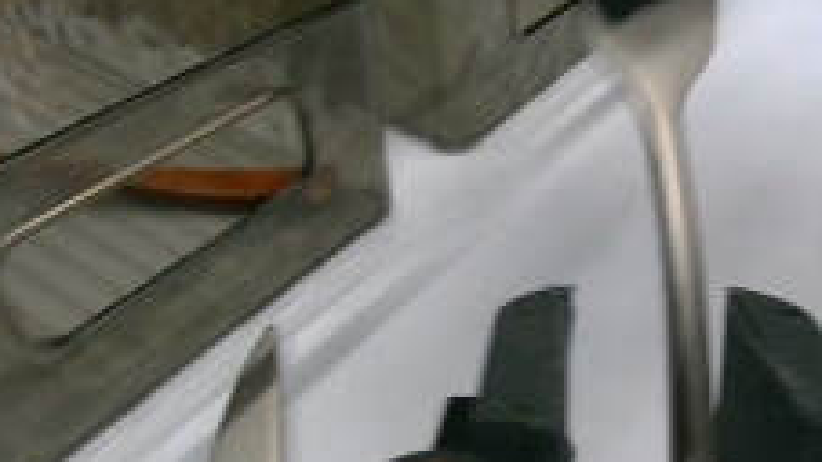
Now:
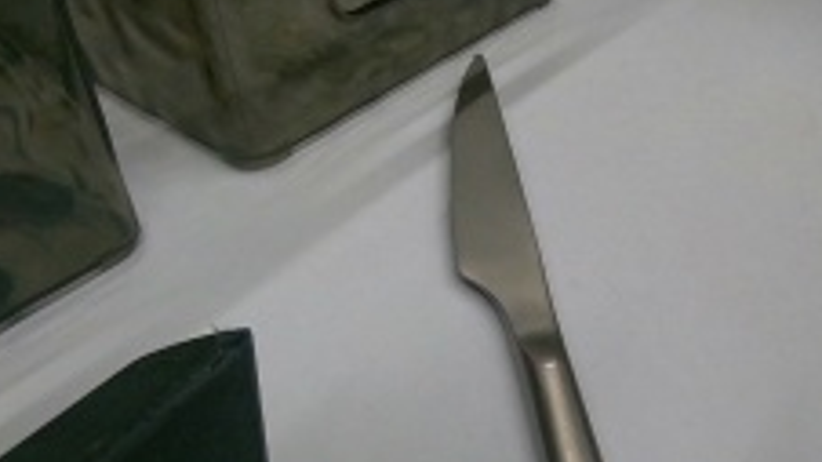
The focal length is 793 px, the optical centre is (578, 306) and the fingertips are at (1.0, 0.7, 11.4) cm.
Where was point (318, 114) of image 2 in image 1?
[49, 444]
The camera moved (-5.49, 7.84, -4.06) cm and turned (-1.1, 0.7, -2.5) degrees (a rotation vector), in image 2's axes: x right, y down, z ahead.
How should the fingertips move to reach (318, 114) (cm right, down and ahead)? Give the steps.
In image 1: (49, 444)
Lens distortion: small
With the camera's turn undone = (49, 444) rotated by (1.1, -0.7, 2.5) degrees = (31, 406)
Parallax in y = 406 - 114 = 292 px
Pixels from centre = 406 - 306 = 100 px
Depth = (focal length * move down - pixels from centre * move ahead) / parallax = (793 * 7.84 - 100 * (-4.06)) / 292 = (6217.12 - (-406)) / 292 = 6623.12 / 292 = 22.7 cm
Right of the camera = (x - centre x) * depth / focal length = (318 - 578) * 22.7 / 793 = -7.4 cm
Down from the camera = (y - centre y) * depth / focal length = (114 - 306) * 22.7 / 793 = -5.5 cm
Offset = (right, down, depth) - fingertips = (-7.4, -5.5, 22.7) - (1.0, 0.7, 11.4) = (-8.4, -6.2, 11.3) cm
Between the fingers? no
